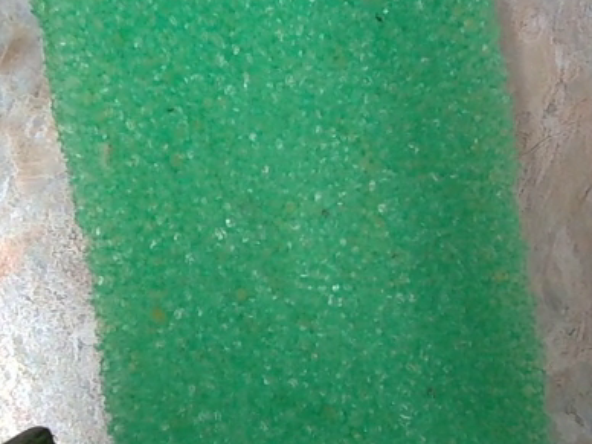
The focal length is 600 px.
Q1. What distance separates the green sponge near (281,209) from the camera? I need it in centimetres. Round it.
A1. Around 13 centimetres.

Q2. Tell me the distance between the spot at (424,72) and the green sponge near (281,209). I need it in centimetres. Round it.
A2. About 4 centimetres apart.

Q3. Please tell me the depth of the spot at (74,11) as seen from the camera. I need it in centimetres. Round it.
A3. It's 13 centimetres away.

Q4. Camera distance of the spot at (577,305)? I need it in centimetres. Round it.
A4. Estimated at 14 centimetres.

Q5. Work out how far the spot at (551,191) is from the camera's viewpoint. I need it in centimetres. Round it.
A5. The depth is 14 centimetres.

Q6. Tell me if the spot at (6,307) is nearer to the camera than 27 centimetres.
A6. Yes.

